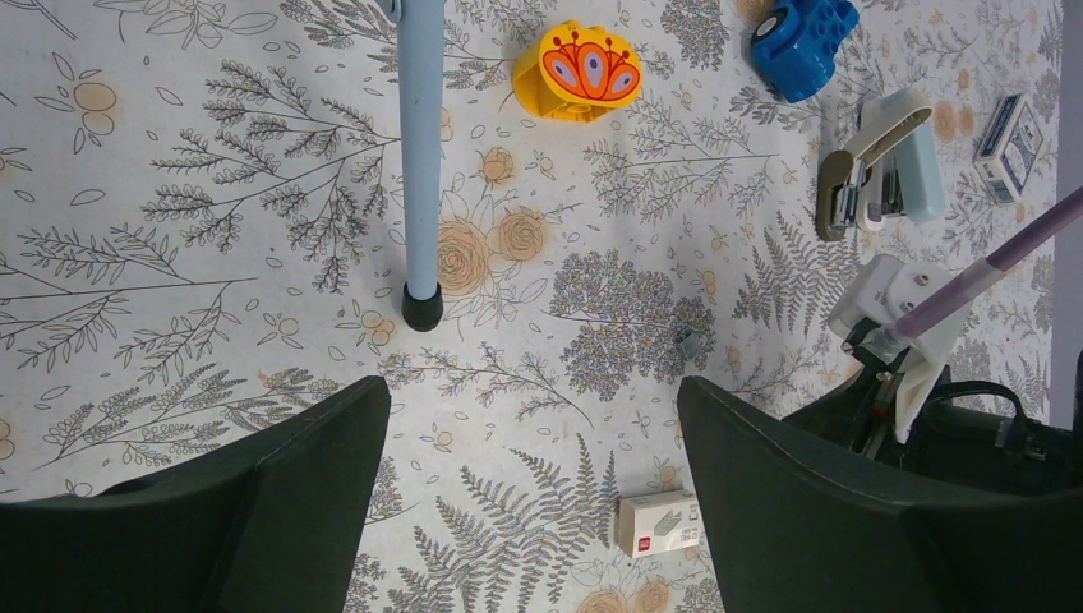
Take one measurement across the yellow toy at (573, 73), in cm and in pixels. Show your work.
Actual size: about 6.6 cm
Edges: (519, 99), (631, 47)
Size in the image = sqrt((631 - 519)^2 + (99 - 47)^2) = 123 px
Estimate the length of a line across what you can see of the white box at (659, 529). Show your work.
Actual size: about 3.5 cm
Edges: (654, 494), (662, 551)
Size in the image = sqrt((662 - 654)^2 + (551 - 494)^2) = 58 px
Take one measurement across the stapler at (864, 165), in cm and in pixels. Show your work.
Actual size: about 8.4 cm
Edges: (819, 172), (935, 155)
Size in the image = sqrt((935 - 819)^2 + (172 - 155)^2) = 117 px
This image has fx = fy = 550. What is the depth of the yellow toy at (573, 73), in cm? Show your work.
Distance = focal length * actual size / size in the image = 550 * 6.6 / 123 = 29.5 cm
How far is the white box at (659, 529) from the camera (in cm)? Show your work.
Distance = focal length * actual size / size in the image = 550 * 3.5 / 58 = 33.2 cm
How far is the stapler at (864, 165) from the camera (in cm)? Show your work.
Distance = focal length * actual size / size in the image = 550 * 8.4 / 117 = 39.5 cm
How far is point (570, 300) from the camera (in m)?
0.318
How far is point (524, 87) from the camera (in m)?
0.295
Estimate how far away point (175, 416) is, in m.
0.228
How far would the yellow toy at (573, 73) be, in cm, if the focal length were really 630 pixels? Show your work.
Distance = focal length * actual size / size in the image = 630 * 6.6 / 123 = 33.8 cm
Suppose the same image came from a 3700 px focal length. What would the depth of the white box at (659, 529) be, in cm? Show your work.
Distance = focal length * actual size / size in the image = 3700 * 3.5 / 58 = 223.3 cm
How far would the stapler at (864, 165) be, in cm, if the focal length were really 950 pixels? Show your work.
Distance = focal length * actual size / size in the image = 950 * 8.4 / 117 = 68.2 cm
